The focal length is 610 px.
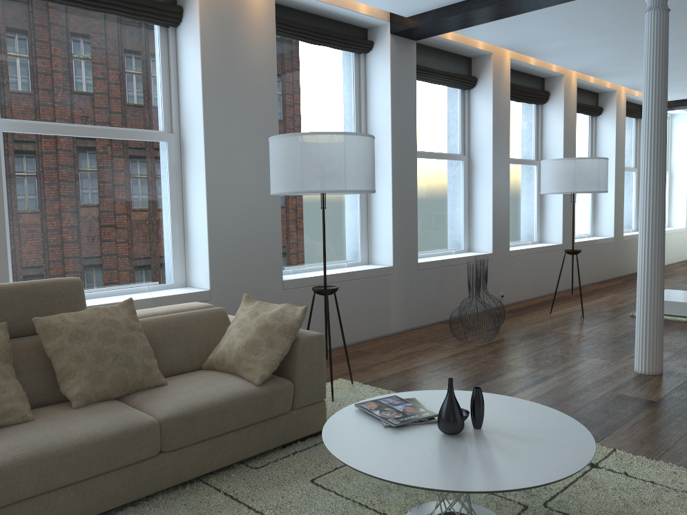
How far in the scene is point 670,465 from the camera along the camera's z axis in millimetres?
2905

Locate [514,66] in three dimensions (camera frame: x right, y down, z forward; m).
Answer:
(2.18, -2.44, 7.81)

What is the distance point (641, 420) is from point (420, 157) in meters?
3.89

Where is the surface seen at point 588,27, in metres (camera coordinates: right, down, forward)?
(2.44, -2.29, 6.10)

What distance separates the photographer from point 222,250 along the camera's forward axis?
459 centimetres

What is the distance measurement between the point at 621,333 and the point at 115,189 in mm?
4700

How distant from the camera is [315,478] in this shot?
284cm

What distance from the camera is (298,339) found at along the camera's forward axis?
128 inches

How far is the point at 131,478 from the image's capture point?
8.47ft

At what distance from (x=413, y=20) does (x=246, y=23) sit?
5.66ft

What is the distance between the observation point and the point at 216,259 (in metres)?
4.55

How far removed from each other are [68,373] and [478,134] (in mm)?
5705

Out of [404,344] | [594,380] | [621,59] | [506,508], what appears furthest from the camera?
[621,59]

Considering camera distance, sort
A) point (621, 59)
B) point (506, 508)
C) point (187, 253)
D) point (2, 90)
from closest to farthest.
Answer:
point (506, 508)
point (2, 90)
point (187, 253)
point (621, 59)

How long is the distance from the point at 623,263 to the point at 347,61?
21.7 feet

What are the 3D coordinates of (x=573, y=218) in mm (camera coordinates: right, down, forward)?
(2539, -431, 6760)

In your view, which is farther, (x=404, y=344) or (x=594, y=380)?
(x=404, y=344)

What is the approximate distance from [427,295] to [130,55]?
364cm

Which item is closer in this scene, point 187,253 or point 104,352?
point 104,352

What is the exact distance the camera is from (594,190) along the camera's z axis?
21.0 feet

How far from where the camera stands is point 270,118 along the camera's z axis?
4851 millimetres

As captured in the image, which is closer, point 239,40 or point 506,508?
point 506,508

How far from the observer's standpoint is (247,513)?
2.53m
